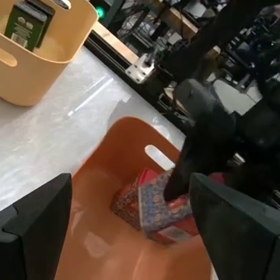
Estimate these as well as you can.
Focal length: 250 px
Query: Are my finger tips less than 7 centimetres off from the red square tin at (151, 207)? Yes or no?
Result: No
